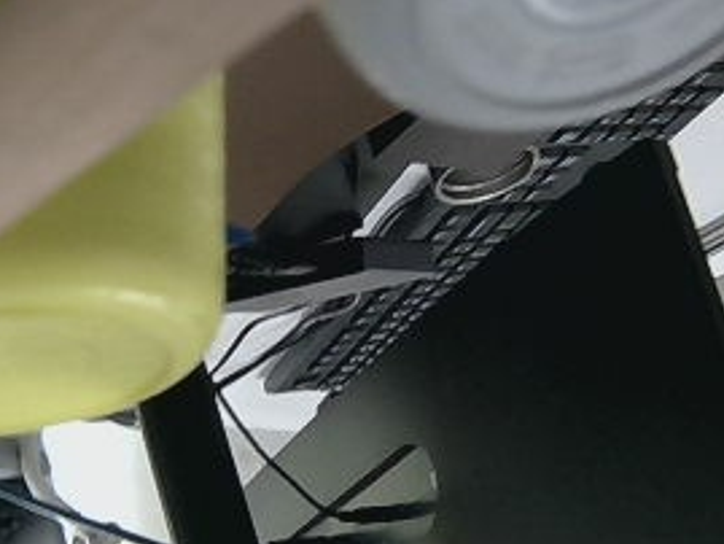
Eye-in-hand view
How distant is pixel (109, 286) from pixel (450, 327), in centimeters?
Around 42.3 centimeters.
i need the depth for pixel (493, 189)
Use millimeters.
Depth: 666 millimeters.
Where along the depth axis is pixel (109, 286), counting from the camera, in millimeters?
Close to 144 millimeters.
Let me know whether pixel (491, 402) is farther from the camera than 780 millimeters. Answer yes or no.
No
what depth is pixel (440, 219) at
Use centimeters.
75.5 centimeters.
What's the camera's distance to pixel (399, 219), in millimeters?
Estimated at 751 millimeters.
